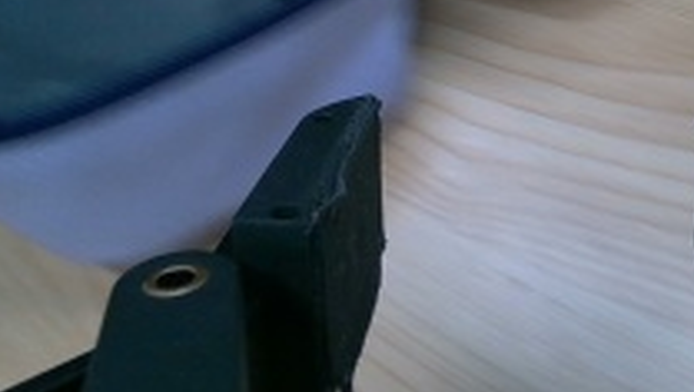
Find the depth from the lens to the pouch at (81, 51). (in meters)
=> Looks like 0.219 meters.
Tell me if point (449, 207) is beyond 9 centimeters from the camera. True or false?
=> True.
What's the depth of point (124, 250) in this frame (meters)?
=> I'd say 0.179 meters.
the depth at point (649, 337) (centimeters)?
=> About 13.9 centimeters from the camera.
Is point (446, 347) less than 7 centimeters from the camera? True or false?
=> False.
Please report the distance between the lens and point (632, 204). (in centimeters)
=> I'd say 15.6 centimeters.
